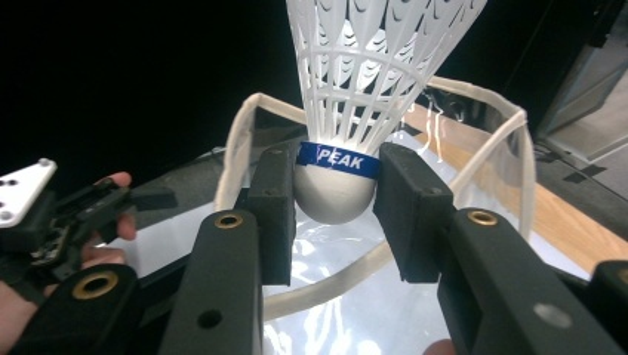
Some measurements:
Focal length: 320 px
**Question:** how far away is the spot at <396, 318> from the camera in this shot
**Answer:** I'd estimate 31.4 centimetres.

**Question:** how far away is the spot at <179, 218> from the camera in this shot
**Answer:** I'd estimate 40.9 centimetres.

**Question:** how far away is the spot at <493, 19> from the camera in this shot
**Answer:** I'd estimate 115.1 centimetres.

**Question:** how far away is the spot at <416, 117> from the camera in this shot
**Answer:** I'd estimate 36.9 centimetres.

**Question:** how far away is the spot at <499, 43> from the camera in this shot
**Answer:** I'd estimate 117.8 centimetres.

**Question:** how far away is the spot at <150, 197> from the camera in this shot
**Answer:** I'd estimate 30.6 centimetres.

